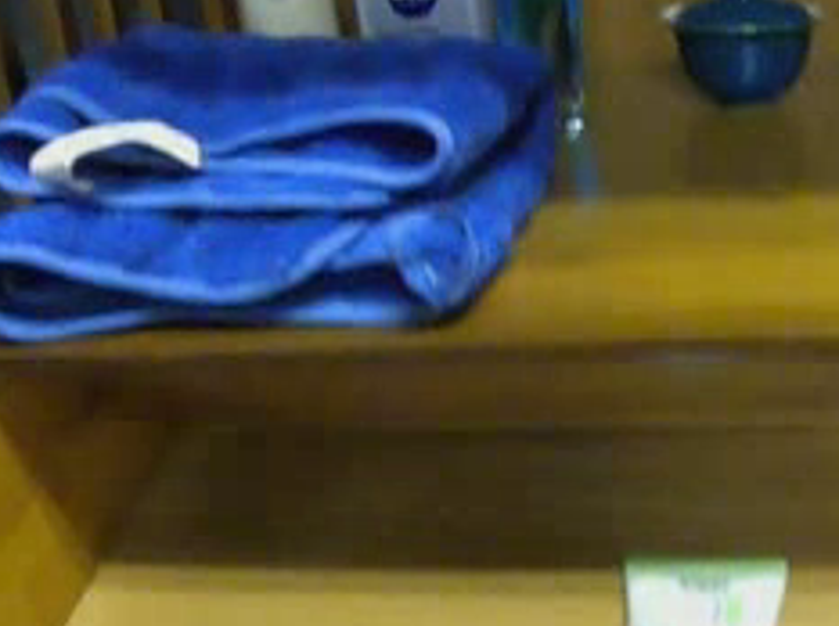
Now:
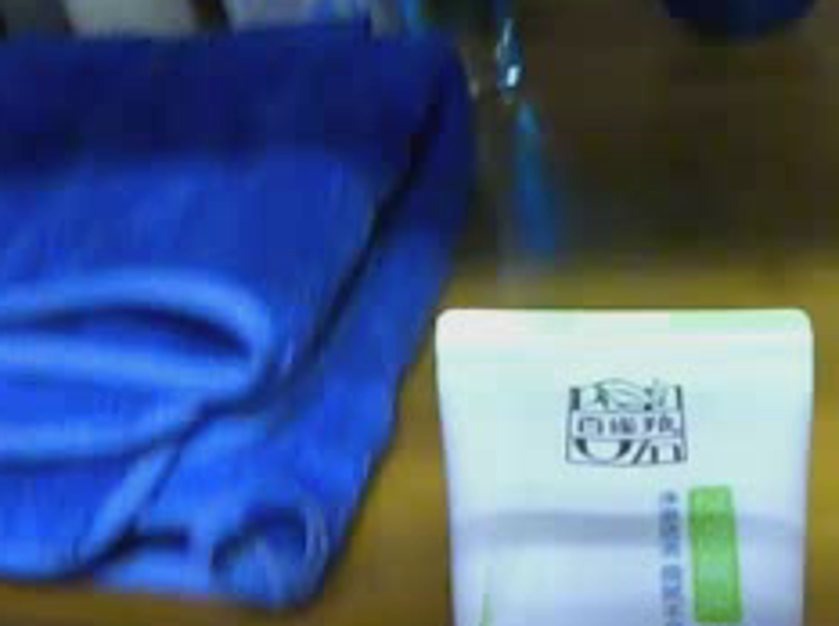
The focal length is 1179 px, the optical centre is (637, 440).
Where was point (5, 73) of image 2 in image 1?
[234, 45]
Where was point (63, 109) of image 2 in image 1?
[283, 60]
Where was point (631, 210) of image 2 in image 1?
[671, 177]
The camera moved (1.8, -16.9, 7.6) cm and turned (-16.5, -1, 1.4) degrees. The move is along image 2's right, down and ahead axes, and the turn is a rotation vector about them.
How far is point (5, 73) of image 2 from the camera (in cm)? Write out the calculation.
In image 1: (234, 45)
Lens distortion: too large to triangulate
Depth ≈ 28.2 cm
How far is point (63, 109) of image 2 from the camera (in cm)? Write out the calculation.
In image 1: (283, 60)
Lens distortion: too large to triangulate
Depth ≈ 27.4 cm
